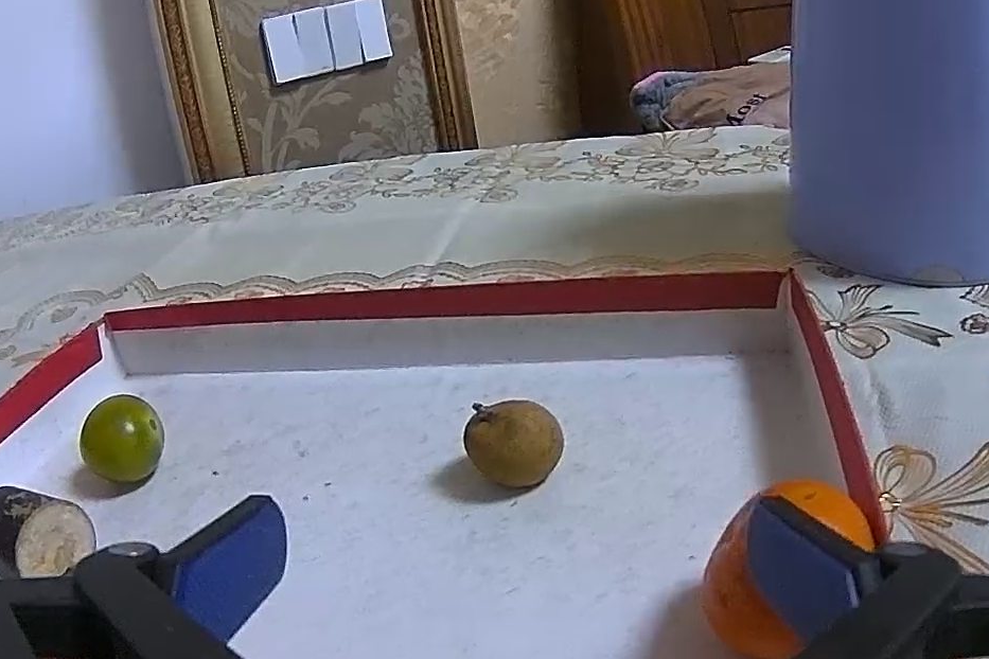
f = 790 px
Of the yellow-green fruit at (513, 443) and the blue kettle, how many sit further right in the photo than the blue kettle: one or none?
none
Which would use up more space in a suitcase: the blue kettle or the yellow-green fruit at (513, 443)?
the blue kettle
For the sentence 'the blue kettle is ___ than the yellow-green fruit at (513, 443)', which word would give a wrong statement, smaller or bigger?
smaller
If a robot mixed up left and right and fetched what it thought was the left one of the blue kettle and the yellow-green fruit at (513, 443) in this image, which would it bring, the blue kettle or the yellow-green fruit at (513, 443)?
the blue kettle
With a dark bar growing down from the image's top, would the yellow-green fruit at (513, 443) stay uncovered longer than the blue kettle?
yes
